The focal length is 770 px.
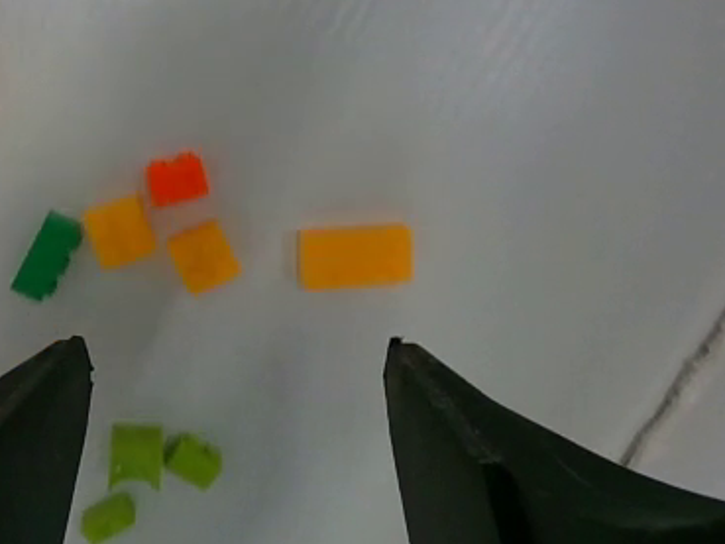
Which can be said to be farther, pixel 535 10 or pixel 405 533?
pixel 405 533

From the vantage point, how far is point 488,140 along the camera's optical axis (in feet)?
0.75

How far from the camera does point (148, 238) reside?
0.21 metres

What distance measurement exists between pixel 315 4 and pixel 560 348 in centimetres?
13.4

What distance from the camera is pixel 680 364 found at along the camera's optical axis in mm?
272

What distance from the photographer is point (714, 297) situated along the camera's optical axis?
0.27m

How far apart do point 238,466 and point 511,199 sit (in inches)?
4.72

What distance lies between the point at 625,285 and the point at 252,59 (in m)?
0.14

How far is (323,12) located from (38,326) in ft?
0.40

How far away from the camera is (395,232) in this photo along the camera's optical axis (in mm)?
227

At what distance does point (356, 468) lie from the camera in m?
0.26

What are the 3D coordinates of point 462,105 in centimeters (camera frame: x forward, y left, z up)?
(22.4, -2.8, 4.8)

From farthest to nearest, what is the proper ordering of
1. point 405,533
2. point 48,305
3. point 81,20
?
point 405,533 > point 48,305 > point 81,20

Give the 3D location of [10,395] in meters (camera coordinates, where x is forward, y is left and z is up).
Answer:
(0.106, 0.051, -0.018)

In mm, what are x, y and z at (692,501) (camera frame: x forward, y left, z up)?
(80, -32, -22)

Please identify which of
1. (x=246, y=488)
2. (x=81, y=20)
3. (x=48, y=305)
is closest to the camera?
(x=81, y=20)

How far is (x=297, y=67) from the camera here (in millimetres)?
210

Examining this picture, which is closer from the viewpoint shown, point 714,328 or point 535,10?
point 535,10

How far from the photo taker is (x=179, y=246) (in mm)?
210

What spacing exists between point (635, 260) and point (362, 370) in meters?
0.09

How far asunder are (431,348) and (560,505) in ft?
0.58

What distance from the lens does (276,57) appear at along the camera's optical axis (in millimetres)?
207
